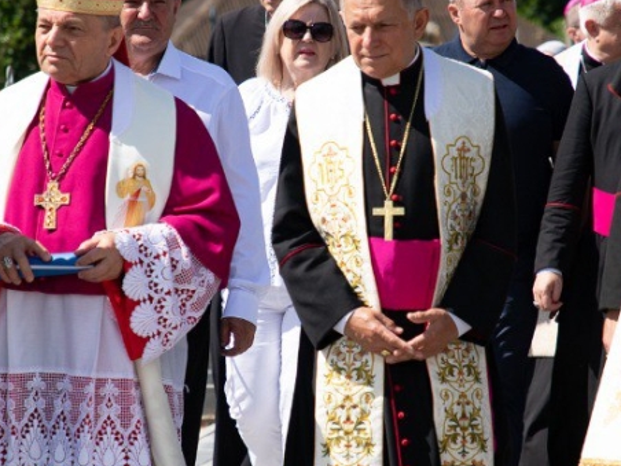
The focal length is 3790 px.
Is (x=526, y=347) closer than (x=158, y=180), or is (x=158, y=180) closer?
(x=158, y=180)

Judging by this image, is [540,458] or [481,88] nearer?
[481,88]

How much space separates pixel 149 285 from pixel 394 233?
2.48 ft

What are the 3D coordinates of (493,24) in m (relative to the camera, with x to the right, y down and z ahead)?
(0.73, -0.83, 15.07)

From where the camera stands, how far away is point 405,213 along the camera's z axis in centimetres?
1078

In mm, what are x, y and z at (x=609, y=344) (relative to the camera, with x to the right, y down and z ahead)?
(822, 306, 10414)

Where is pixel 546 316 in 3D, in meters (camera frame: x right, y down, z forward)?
(0.95, 0.34, 15.24)

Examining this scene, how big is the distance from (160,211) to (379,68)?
0.76 metres

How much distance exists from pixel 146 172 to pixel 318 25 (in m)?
3.33

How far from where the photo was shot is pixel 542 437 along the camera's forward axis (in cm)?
1551

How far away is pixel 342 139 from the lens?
1090 cm

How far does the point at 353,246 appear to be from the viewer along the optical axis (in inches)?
426

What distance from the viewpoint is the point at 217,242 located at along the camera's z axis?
10890 millimetres

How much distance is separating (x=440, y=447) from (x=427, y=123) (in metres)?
0.95

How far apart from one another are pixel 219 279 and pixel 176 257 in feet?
1.09

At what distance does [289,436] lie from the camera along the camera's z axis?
11.0 meters

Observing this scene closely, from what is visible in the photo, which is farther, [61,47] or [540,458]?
[540,458]

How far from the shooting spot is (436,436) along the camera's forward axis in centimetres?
1071

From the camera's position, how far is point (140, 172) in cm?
1078

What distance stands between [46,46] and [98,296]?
29.4 inches

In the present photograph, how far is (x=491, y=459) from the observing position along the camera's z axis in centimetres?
1086
